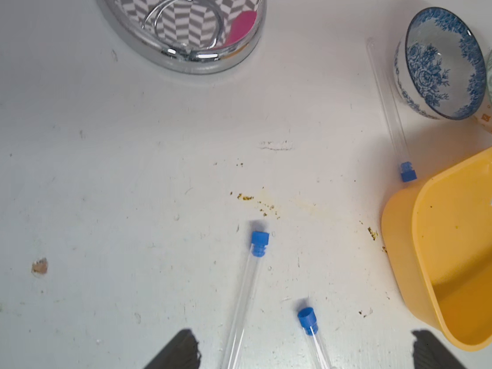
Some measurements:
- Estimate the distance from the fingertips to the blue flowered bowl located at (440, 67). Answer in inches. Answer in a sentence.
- Right now, the blue flowered bowl is 15.0 in from the gripper tips.
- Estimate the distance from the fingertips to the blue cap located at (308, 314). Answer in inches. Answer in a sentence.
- Right now, the blue cap located at (308, 314) is 8.1 in from the gripper tips.
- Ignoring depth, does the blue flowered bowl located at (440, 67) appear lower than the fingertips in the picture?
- No.
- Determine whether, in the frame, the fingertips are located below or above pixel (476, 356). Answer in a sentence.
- In the frame, the fingertips are above pixel (476, 356).
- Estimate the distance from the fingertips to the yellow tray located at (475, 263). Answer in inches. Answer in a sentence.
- Right now, the yellow tray is 14.9 in from the gripper tips.
